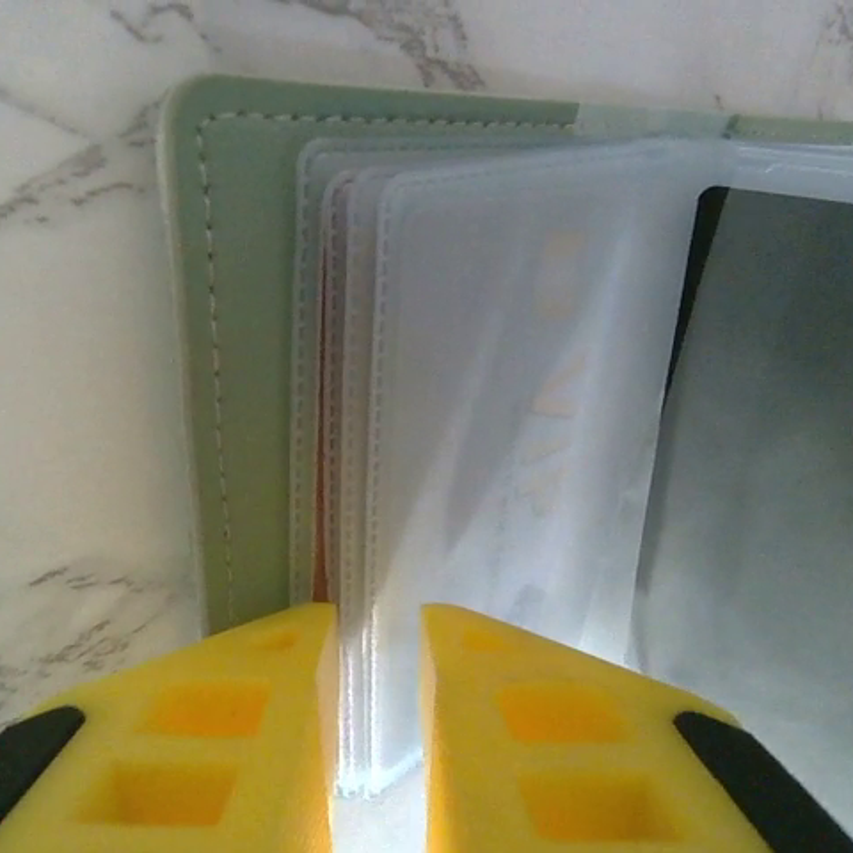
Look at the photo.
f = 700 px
<question>What two moves in the plane at right angles to the fingers would put the TCP in line with the card holder at (233, 356)? Give it in millimetres.</question>
<answer>16 millimeters to the left, then 43 millimeters up</answer>
